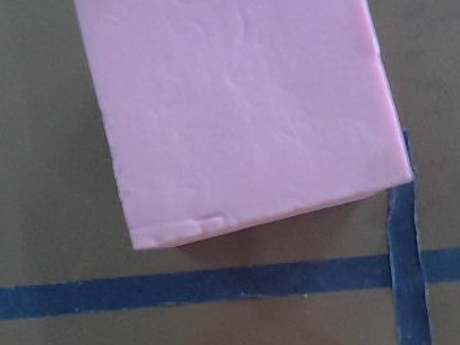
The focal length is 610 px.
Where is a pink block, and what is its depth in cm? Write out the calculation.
Pixel: (233, 54)
Edge pixels: (102, 111), (376, 42)
Size in the image = √((376 - 102)² + (111 - 42)²) = 283 px
Actual size ≈ 6.1 cm
Depth = focal length × actual size / size in the image = 610 × 6.1 / 283 = 13.1 cm
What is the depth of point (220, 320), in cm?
18.1
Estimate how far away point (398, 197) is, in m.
0.179
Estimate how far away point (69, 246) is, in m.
0.189
